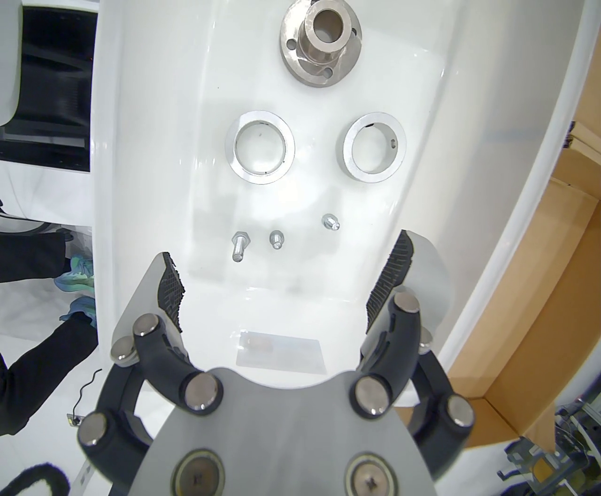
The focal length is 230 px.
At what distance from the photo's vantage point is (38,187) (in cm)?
45.7

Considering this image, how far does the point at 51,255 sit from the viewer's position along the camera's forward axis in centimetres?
68.6

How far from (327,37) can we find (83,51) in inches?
23.64

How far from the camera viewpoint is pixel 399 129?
0.532ft

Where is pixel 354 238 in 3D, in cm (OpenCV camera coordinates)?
(5.8, -0.1, 20.5)

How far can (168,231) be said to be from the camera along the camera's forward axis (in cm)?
18.9

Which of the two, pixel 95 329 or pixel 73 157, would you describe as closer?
pixel 73 157

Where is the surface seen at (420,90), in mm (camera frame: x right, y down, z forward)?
(102, -116, 167)

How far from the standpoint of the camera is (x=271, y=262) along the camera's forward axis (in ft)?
0.676

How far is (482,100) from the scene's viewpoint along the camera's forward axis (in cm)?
17.2

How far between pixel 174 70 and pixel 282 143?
8.8cm

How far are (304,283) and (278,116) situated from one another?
14.4cm

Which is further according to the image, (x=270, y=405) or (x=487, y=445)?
(x=487, y=445)

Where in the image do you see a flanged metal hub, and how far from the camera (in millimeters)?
[320, 44], 132 millimeters

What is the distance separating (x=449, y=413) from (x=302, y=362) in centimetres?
10.4

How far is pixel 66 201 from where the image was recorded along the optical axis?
18.80 inches

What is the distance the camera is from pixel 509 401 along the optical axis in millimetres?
280

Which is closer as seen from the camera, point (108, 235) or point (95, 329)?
point (108, 235)
